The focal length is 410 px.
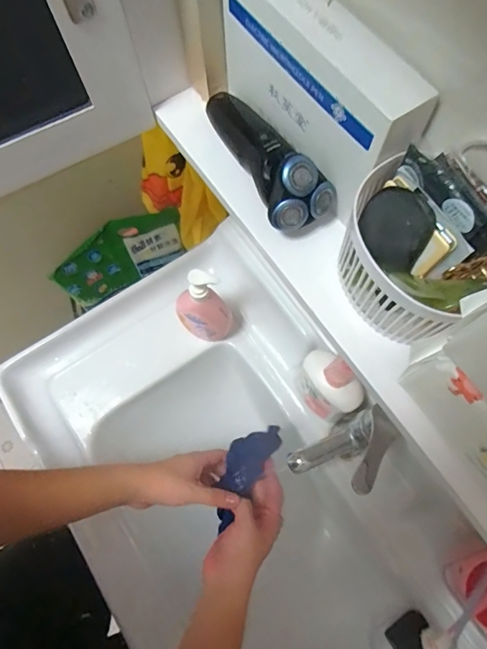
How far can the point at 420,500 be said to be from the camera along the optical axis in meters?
0.597

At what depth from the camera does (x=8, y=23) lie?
28.2 centimetres

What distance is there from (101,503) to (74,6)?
46.4 cm

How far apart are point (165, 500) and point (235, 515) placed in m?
0.087

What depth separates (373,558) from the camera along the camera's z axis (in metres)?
0.649

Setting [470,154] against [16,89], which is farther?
[16,89]

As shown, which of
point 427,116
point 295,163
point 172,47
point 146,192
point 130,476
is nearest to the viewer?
point 427,116

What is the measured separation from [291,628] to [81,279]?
2.253 ft

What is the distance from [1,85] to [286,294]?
0.456m

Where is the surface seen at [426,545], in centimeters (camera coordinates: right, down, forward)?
(26.7, 32.3, 60.4)

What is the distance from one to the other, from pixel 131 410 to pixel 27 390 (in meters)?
0.163

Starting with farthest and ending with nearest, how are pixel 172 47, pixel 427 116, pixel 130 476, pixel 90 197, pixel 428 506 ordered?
pixel 90 197
pixel 428 506
pixel 130 476
pixel 172 47
pixel 427 116

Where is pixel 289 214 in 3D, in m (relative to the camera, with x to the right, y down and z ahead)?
(0.036, -0.087, 0.325)

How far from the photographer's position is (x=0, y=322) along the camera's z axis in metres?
0.990

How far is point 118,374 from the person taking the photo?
2.304 feet

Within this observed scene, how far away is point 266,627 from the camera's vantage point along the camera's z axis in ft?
2.123

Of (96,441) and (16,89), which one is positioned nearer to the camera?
(16,89)

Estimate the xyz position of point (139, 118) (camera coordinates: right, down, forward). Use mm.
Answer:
(-100, -199, 399)

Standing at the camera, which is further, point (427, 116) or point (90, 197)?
point (90, 197)

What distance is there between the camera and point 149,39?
358 mm

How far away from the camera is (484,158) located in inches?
10.46

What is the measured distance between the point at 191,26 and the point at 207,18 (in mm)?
26

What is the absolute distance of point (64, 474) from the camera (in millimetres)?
461
